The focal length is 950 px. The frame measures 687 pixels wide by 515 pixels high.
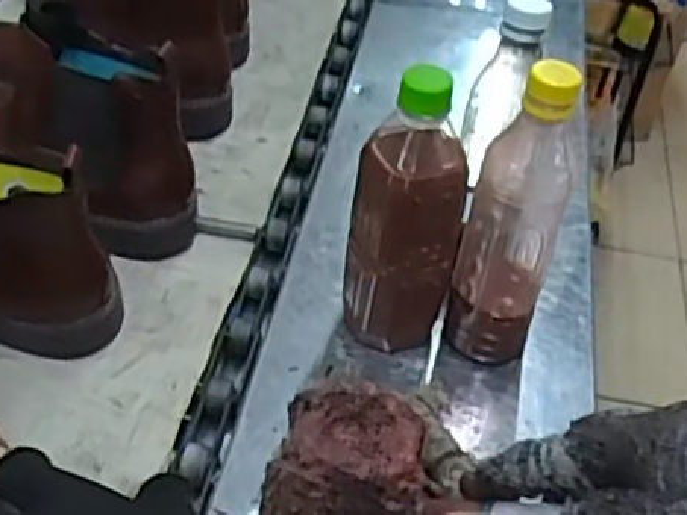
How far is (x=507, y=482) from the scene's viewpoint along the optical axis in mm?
475

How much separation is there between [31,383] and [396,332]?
0.819ft

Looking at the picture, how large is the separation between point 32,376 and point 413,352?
0.260 m

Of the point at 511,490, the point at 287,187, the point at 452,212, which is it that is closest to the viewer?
the point at 511,490

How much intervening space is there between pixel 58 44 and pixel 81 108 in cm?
4.7

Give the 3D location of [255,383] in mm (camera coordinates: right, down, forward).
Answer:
(-57, 82, 617)

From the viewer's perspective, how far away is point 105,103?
663mm

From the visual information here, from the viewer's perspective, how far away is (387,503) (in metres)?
0.474

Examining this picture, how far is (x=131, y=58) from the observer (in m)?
0.688

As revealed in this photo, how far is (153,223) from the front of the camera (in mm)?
725

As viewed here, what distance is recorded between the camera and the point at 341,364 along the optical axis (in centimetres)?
64.0

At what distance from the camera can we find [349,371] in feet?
2.090

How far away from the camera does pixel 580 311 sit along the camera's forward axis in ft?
2.269

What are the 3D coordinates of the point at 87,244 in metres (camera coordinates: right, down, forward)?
(-0.163, -0.008, 0.604)

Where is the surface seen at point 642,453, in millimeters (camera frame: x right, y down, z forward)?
(135, 89, 428)

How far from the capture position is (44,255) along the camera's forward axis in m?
0.595

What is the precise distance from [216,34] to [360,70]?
0.150 meters

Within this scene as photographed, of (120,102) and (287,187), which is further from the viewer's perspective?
(287,187)

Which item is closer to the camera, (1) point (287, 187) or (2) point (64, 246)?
(2) point (64, 246)

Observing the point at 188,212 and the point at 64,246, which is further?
the point at 188,212

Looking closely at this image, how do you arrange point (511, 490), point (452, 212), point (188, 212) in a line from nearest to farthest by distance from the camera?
point (511, 490)
point (452, 212)
point (188, 212)

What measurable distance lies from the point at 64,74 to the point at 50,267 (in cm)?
14.7

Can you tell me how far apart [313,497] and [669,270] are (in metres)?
1.433
